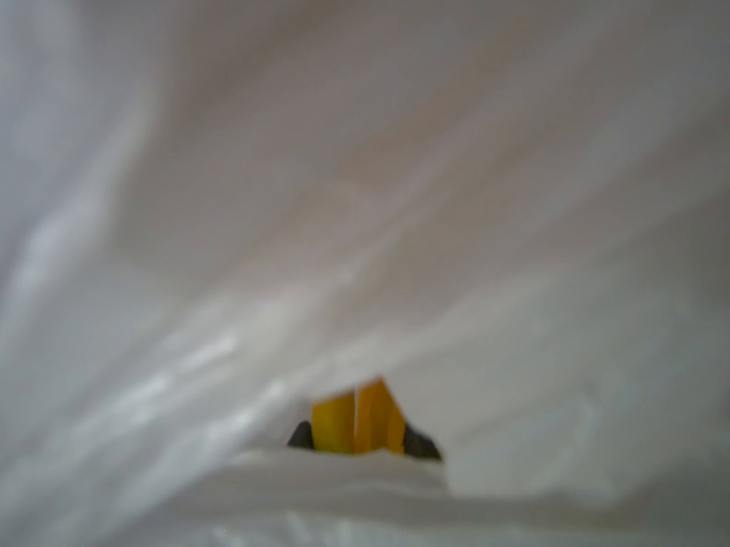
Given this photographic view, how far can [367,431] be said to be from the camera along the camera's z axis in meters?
0.090

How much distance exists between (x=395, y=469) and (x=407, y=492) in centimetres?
1.1

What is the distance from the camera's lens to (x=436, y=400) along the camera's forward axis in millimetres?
154

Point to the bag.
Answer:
[343,189]

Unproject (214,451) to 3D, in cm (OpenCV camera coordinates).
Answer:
(-7.6, 8.3, 15.5)

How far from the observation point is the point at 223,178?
0.156 metres

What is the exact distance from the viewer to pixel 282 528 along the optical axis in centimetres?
6.3

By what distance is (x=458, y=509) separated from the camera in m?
0.063

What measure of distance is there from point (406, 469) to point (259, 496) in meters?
0.088

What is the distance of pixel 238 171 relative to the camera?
0.155m

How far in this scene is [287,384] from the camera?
6.01 inches

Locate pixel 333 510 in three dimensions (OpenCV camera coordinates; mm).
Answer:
(-9, 64, 91)

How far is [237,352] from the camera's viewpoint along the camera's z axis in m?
0.153
